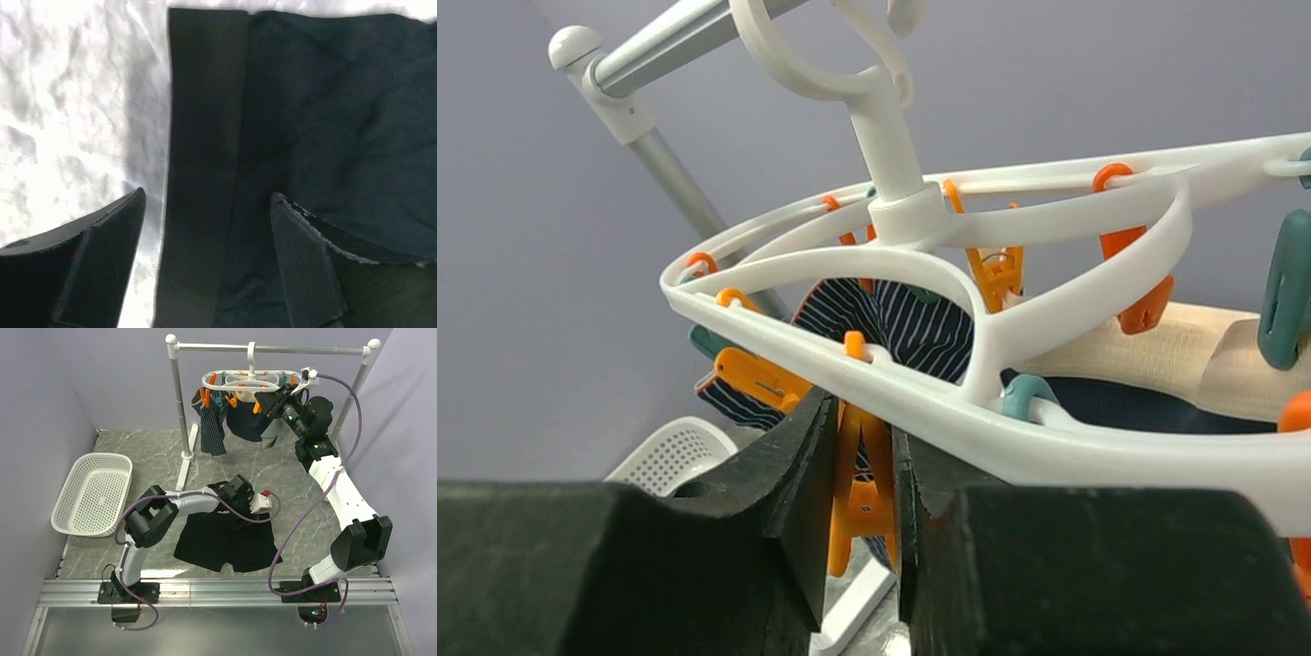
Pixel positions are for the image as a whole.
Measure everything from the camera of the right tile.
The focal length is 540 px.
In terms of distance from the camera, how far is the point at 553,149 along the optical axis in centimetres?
70.3

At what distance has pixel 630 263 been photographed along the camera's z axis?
0.789 m

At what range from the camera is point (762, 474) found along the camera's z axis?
0.082 metres

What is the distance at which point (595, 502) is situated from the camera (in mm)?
33

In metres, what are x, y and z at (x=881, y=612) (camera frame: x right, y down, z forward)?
(-0.003, 0.297, 0.552)

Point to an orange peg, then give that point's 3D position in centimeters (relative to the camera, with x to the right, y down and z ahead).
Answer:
(867,508), at (-0.4, 4.5, 13.2)

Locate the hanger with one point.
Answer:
[984,341]

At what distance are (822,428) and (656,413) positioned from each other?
82.4 cm

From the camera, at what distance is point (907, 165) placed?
162 mm

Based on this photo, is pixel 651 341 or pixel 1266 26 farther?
pixel 651 341

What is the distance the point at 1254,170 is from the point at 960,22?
1.007 ft

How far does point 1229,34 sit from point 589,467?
0.874 m

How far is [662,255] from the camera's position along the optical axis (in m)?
0.823

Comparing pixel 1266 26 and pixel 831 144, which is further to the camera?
pixel 831 144

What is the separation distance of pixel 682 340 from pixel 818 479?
826 mm

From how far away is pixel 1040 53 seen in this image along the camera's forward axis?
1.253 ft

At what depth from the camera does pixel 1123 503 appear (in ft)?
0.110

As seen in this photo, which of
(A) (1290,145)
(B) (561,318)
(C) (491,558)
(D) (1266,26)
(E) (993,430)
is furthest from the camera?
(B) (561,318)

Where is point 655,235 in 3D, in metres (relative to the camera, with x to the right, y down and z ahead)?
(-0.348, -0.136, 0.810)
